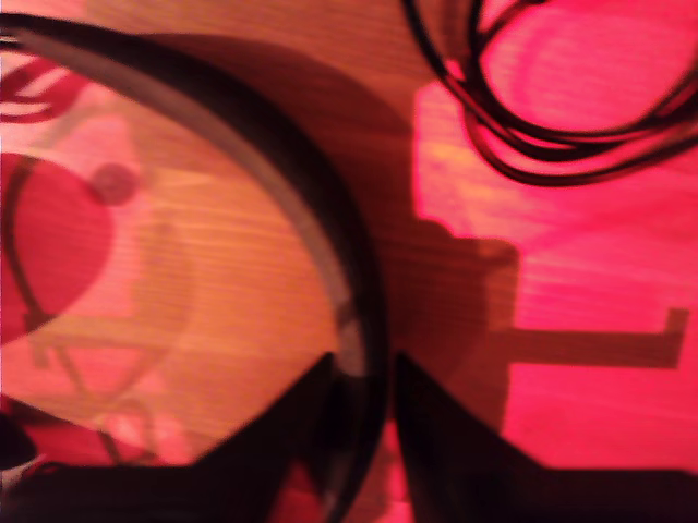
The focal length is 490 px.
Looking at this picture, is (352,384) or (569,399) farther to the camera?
(569,399)

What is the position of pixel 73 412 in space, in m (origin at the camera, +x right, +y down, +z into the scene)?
(-0.088, 0.047, 0.156)

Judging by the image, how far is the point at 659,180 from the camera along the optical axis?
0.122 meters

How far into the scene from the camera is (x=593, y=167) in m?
0.123

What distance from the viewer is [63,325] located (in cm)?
14.7

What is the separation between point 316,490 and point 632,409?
9.5 centimetres

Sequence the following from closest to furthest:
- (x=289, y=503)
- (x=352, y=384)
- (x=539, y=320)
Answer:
(x=289, y=503)
(x=352, y=384)
(x=539, y=320)

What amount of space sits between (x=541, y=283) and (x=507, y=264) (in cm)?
1.1

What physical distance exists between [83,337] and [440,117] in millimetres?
119

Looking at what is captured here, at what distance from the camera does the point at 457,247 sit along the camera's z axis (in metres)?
0.131

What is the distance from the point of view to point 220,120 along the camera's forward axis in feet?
0.318

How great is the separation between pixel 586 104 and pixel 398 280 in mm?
63

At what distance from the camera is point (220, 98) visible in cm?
9.9

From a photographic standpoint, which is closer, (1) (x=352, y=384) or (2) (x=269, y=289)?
(1) (x=352, y=384)

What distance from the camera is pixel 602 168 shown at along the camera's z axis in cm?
12.3

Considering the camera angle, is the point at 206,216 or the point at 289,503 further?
the point at 206,216

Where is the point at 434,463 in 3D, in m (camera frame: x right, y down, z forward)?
(0.014, 0.035, 0.087)

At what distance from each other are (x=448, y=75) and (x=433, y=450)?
0.084m

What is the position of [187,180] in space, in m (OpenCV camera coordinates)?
(-0.044, -0.021, 0.131)

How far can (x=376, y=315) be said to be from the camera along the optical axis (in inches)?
4.43

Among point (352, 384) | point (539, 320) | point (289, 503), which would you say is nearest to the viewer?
point (289, 503)

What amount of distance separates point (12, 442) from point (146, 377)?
0.176 ft

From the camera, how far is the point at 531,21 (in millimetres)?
114
